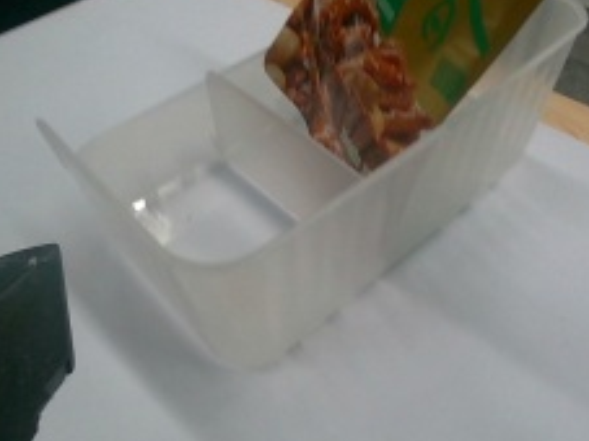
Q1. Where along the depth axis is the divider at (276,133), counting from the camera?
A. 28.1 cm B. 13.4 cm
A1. A.

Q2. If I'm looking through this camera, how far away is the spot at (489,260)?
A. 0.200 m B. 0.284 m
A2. B.

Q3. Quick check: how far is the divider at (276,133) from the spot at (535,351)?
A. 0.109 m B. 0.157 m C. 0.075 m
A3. B.

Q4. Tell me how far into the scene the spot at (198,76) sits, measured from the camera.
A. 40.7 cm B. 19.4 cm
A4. A.

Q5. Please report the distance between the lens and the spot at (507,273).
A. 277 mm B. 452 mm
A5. A.

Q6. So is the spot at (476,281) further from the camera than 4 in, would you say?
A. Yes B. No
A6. A.

